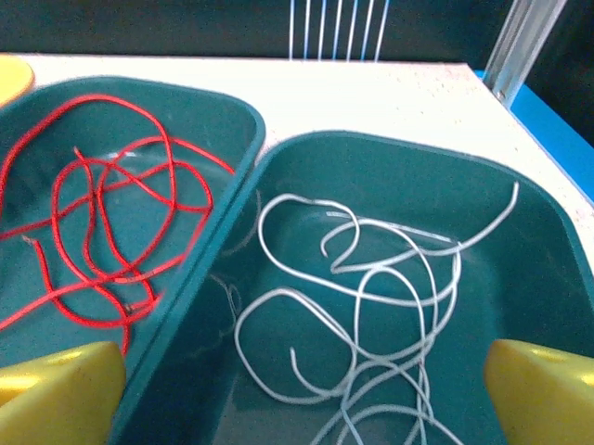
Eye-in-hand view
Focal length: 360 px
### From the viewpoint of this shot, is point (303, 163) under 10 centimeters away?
nope

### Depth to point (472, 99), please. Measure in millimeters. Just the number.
404

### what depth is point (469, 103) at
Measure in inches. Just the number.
15.7

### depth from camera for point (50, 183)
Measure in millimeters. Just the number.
256

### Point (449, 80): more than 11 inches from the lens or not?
yep

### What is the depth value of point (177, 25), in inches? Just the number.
16.5

